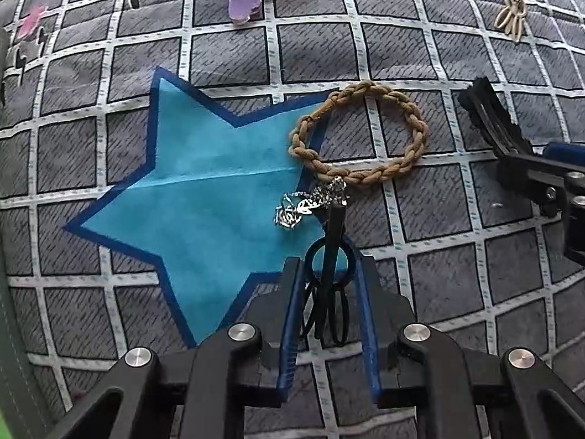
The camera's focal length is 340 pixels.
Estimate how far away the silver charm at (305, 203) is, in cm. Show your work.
True size ≈ 3.2 cm
Endpoints: (274, 217), (345, 186)
Size in pixels = √((345 - 274)² + (217 - 186)²) = 77 px
Distance from the camera = focal length × true size / size in pixels = 340 × 3.2 / 77 = 14.1 cm
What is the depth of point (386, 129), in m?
0.156
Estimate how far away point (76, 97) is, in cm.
13.3
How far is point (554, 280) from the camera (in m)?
0.157
